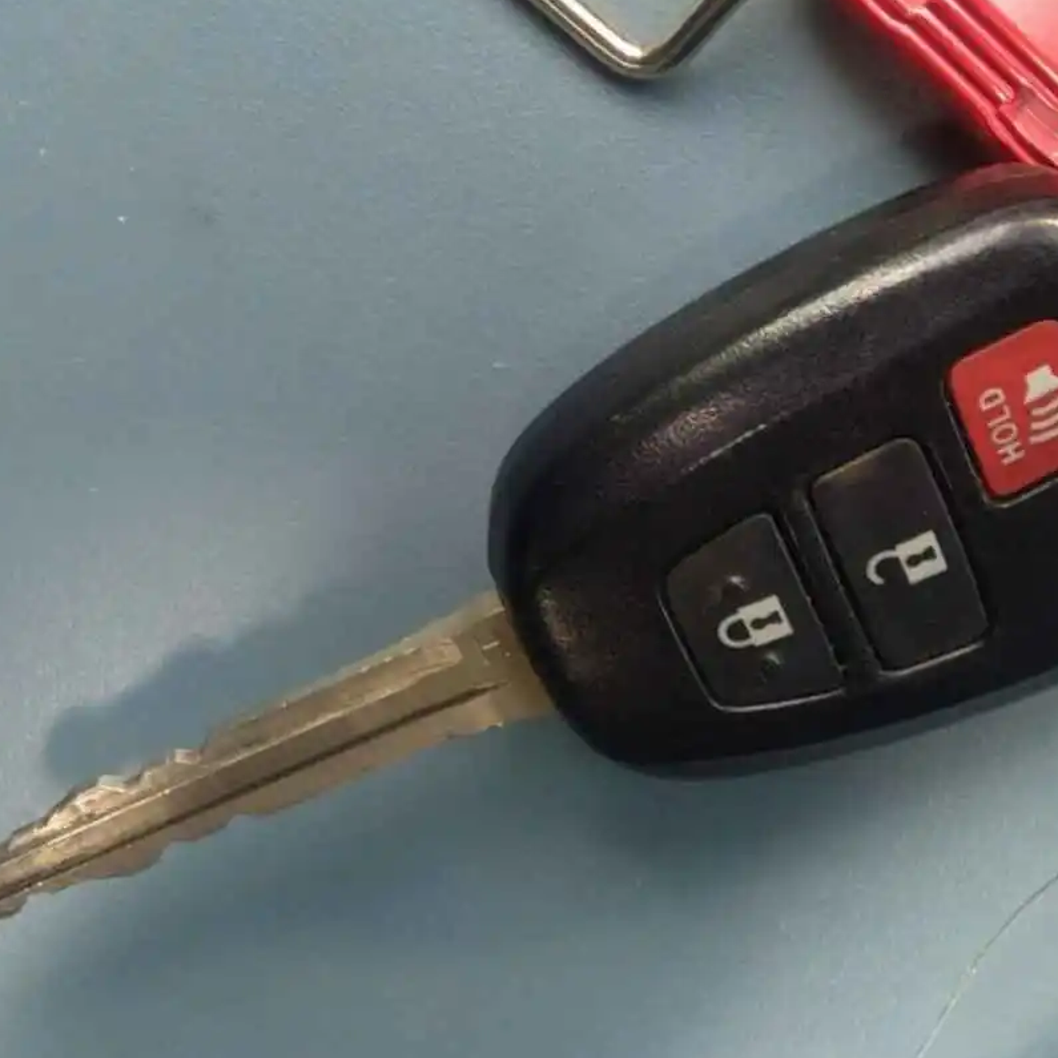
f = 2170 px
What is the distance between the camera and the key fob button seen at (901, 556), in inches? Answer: Maybe 6.3 in.
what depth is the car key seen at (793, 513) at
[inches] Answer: Roughly 6.3 in from the viewpoint.
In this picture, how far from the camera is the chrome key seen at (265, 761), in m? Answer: It's about 0.171 m away.
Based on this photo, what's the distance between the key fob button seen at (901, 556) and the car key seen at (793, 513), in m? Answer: That's roughly 0.009 m.
